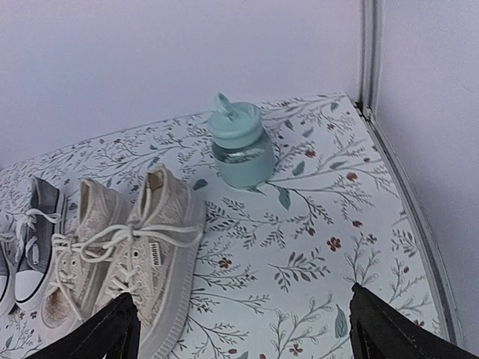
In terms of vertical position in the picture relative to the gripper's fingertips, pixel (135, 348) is further down.
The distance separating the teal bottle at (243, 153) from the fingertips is 22.8 cm.
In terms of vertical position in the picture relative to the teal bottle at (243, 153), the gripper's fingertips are further down.
